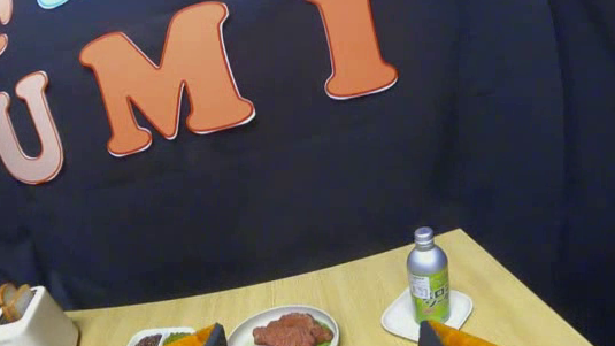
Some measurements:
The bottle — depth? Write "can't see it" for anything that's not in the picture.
49 cm
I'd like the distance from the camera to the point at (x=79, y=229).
83 cm
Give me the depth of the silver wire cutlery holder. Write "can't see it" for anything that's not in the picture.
can't see it
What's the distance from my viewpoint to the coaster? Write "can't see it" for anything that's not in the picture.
57 cm
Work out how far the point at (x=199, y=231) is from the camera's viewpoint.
85 cm
